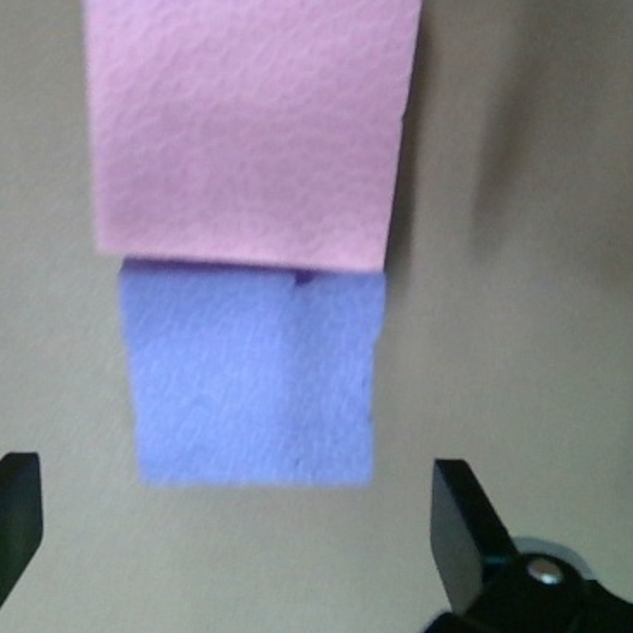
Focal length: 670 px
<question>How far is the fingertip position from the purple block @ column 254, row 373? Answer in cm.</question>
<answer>around 3.1 cm</answer>
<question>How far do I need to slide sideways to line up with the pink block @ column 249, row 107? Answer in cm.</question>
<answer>right: 0.5 cm</answer>
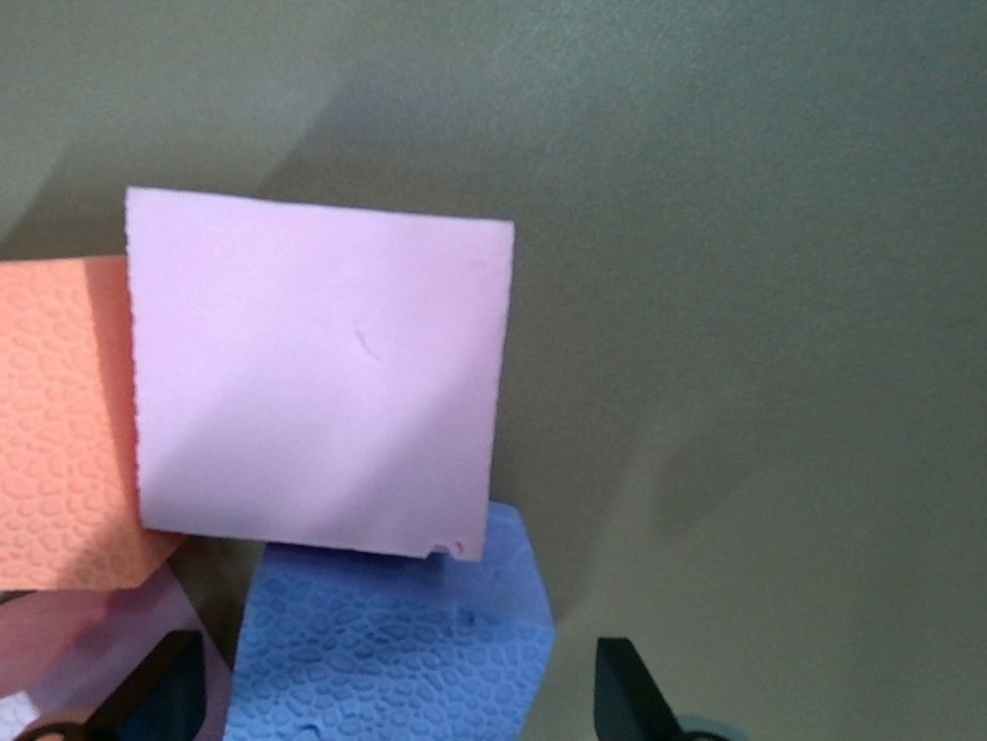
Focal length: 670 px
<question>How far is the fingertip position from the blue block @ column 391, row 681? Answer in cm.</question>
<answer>around 3.6 cm</answer>
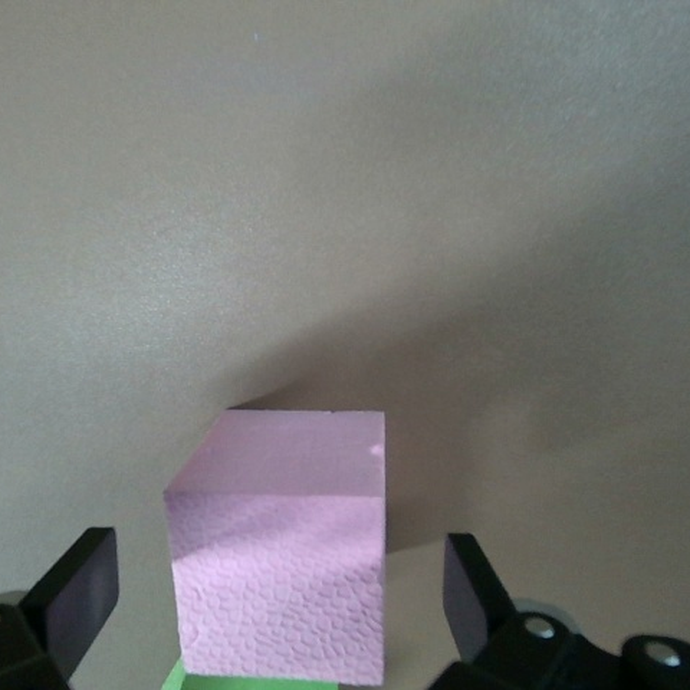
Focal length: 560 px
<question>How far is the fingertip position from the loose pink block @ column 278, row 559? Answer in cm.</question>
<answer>around 1.6 cm</answer>
